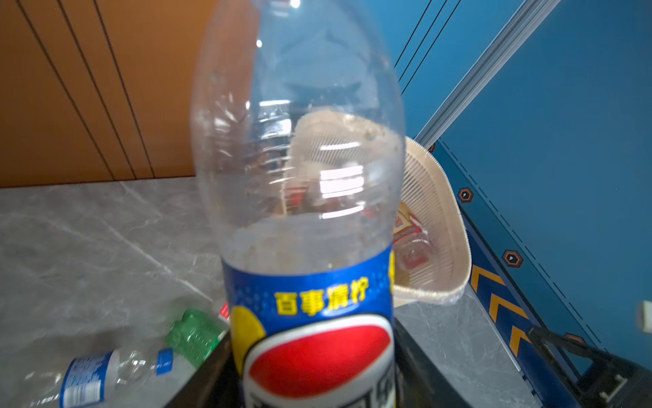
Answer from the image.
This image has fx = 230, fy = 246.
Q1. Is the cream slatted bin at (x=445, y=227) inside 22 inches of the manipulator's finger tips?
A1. yes

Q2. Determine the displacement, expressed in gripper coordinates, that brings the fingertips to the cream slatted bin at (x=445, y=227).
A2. 7.2 inches right, then 3.5 inches down, then 8.2 inches forward

